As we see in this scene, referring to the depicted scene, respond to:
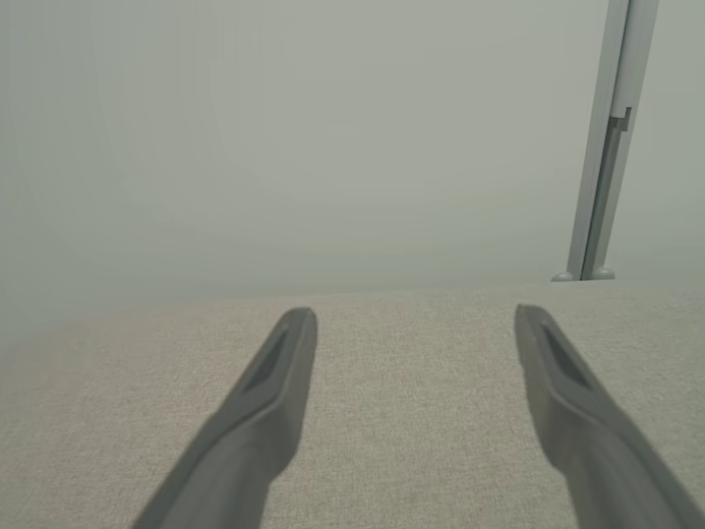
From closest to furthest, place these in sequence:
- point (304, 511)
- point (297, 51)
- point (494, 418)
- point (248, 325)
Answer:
point (304, 511) → point (494, 418) → point (248, 325) → point (297, 51)

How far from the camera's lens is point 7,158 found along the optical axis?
0.716 meters

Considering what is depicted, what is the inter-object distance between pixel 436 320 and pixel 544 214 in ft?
1.394

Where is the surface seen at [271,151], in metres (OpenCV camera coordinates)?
(-0.111, -0.158, 0.720)

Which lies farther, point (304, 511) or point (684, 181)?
point (684, 181)

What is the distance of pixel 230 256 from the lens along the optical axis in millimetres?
779

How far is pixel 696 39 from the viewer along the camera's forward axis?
662 millimetres

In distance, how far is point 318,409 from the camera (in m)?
0.333

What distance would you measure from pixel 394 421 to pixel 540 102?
0.565 meters

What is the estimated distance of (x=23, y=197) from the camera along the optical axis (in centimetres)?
73.7

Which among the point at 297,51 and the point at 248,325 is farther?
the point at 297,51

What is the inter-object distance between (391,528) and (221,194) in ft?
1.915

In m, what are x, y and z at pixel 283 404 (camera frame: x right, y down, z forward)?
(-0.012, 0.024, 0.085)

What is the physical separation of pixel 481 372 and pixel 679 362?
15.3 centimetres

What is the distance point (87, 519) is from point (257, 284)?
525mm

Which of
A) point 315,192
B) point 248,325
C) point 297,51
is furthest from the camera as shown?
point 315,192

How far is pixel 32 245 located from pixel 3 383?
16.24 inches

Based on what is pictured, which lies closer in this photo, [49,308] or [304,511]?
[304,511]

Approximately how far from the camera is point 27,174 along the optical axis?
2.379 ft

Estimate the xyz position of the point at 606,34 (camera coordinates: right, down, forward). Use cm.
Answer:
(35.3, -32.4, 66.1)

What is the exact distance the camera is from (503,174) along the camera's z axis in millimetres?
736

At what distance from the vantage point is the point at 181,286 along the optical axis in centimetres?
79.5

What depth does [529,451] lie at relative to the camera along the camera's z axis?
0.279 m
